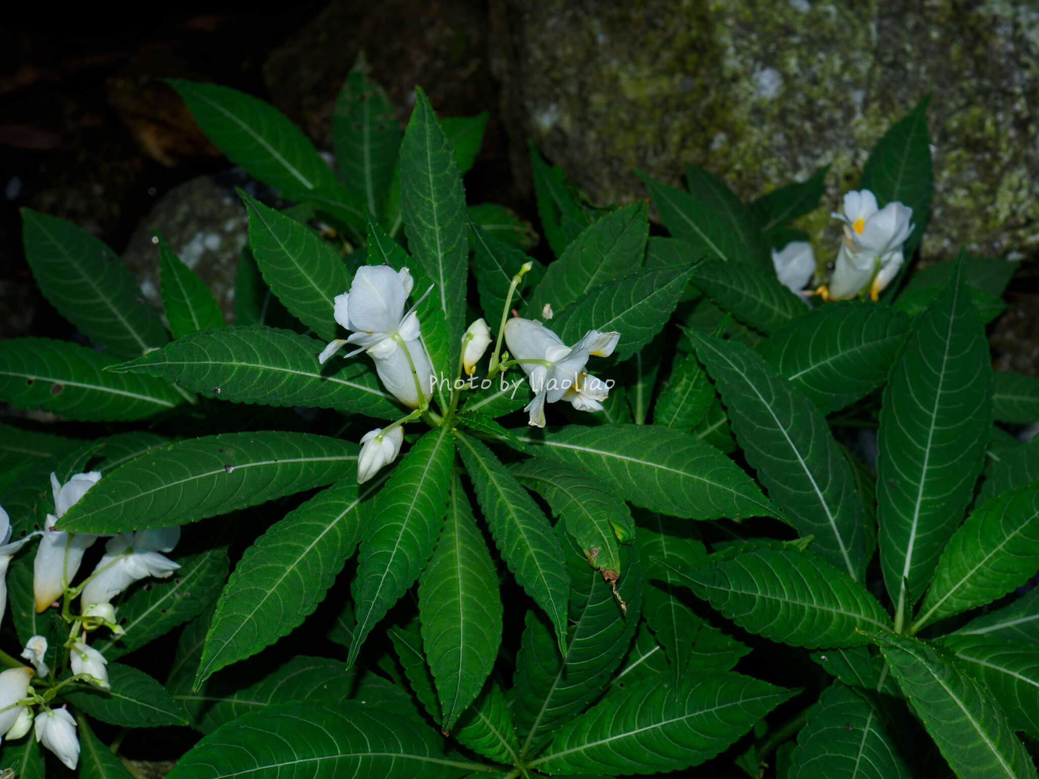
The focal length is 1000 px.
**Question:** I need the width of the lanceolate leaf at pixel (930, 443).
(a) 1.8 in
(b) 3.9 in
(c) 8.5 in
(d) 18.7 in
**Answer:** a

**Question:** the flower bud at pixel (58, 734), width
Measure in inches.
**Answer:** 0.6 in.

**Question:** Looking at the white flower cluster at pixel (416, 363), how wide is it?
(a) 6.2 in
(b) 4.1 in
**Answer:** b

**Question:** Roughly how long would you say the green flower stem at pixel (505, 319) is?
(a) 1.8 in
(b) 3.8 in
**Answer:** a

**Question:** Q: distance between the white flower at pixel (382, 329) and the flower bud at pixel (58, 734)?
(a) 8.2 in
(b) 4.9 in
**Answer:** a

